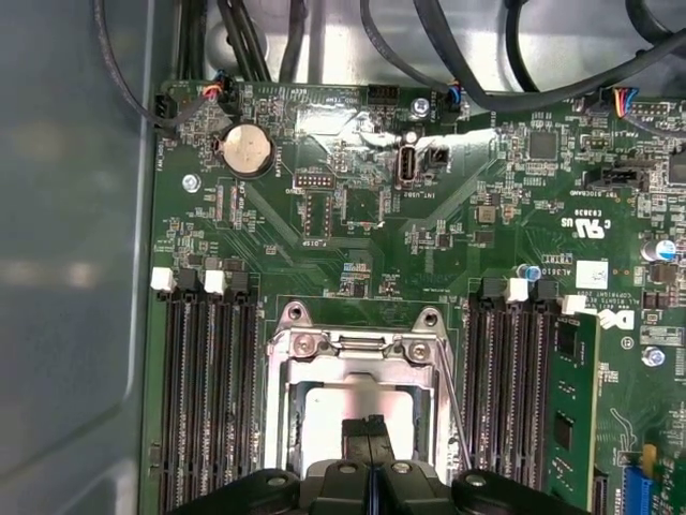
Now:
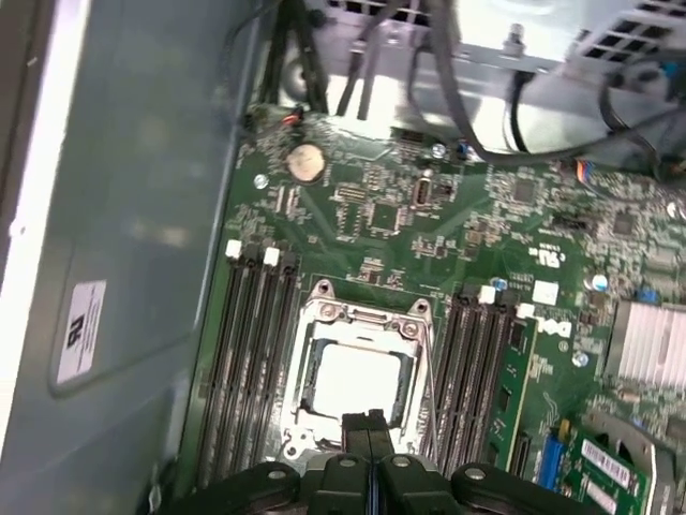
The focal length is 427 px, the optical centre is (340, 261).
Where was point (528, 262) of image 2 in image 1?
[563, 237]
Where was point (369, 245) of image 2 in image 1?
[347, 246]
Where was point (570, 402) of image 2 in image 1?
[649, 417]
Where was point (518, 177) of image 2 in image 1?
[531, 127]
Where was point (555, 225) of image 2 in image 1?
[591, 183]
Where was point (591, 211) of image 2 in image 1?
[635, 157]
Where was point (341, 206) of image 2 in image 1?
[302, 200]
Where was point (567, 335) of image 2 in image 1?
[630, 327]
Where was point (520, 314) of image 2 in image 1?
[567, 310]
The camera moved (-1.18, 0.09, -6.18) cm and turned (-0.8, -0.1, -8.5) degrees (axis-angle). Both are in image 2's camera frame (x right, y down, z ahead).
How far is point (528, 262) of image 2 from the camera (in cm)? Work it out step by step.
Match in image 1: (563, 237)
Lens distortion: small
Corrected for the turn = (563, 237) rotated by (0.8, 0.1, 8.5) degrees = (566, 264)
Disparity in x = 566 - 528 = 38 px
Pixels from centre = 566 - 340 = 226 px
Depth = (focal length * move right - pixels from centre * move ahead) / disparity = (427 * (-1.18) - 226 * (-6.18)) / 38 = (-503.86 - (-1396.68)) / 38 = 892.82 / 38 = 23.5 cm
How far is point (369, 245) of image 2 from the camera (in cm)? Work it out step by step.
Match in image 1: (347, 246)
Lens distortion: small
Corrected for the turn = (347, 246) rotated by (0.8, 0.1, 8.5) degrees = (350, 241)
Disparity in x = 350 - 369 = -19 px
Pixels from centre = 350 - 340 = 10 px
Depth = (focal length * move right - pixels from centre * move ahead) / disparity = (427 * (-1.18) - 10 * (-6.18)) / (-19) = (-503.86 - (-61.8)) / (-19) = -442.06 / (-19) = 23.3 cm
